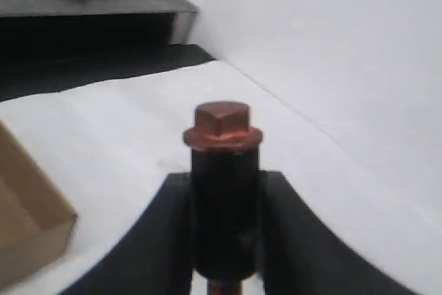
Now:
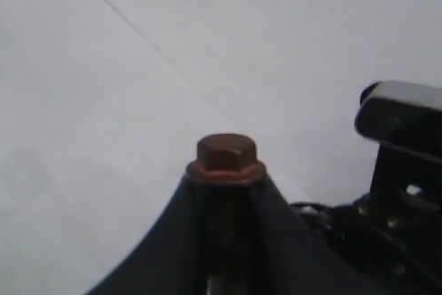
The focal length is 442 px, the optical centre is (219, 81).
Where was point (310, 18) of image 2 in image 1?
out of view
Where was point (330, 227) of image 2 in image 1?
moved
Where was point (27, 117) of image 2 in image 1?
hidden
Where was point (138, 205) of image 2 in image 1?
out of view
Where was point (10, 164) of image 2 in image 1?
hidden
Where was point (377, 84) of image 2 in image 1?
moved
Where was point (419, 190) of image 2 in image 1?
moved
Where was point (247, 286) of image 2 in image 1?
on the gripper
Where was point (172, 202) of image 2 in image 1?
on the gripper
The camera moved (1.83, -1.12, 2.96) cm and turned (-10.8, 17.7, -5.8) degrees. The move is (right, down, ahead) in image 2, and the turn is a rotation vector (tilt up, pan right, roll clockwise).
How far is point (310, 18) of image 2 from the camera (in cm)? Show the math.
Match in image 1: out of view, so can't triangulate
Estimated depth ≈ 59.5 cm
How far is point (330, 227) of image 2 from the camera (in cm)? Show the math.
Match in image 1: it moved, so can't triangulate
Estimated depth ≈ 17.5 cm
